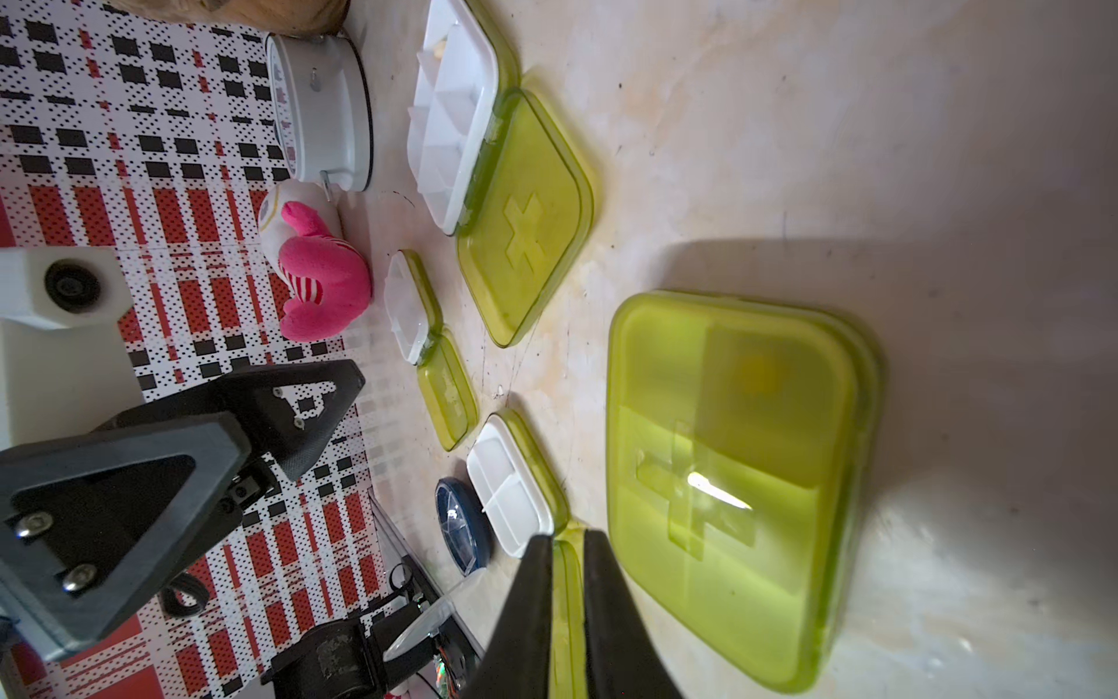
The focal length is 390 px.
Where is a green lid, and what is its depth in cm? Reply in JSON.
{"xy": [743, 401], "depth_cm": 9.5}
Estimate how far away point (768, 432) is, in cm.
9.1
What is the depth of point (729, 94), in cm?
10.3
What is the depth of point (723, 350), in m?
0.10
